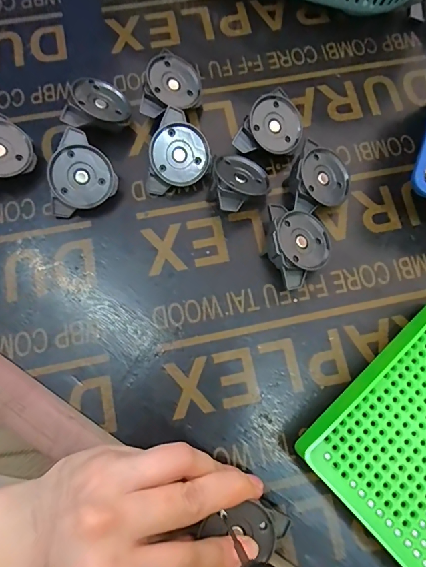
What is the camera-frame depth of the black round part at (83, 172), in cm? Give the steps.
Edge pixels: (68, 126), (68, 218)
Real span parallel to the image plane ≈ 6.6 cm
Span in the image = 218 − 126 = 92 px
Focal length ≈ 370 px
Distance = focal length × real span / span in the image = 370 × 6.6 / 92 = 26.5 cm
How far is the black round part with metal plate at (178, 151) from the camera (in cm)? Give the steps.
Edge pixels: (168, 106), (168, 190)
Real span parallel to the image plane ≈ 6.1 cm
Span in the image = 190 − 106 = 84 px
Distance = focal length × real span / span in the image = 370 × 6.1 / 84 = 26.9 cm
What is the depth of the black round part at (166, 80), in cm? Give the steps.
Edge pixels: (163, 50), (163, 112)
Real span parallel to the image plane ≈ 4.8 cm
Span in the image = 112 − 50 = 62 px
Distance = focal length × real span / span in the image = 370 × 4.8 / 62 = 28.6 cm
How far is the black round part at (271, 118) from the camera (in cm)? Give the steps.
Edge pixels: (233, 137), (301, 137)
Real span parallel to the image plane ≈ 5.1 cm
Span in the image = 301 − 233 = 68 px
Distance = focal length × real span / span in the image = 370 × 5.1 / 68 = 27.7 cm
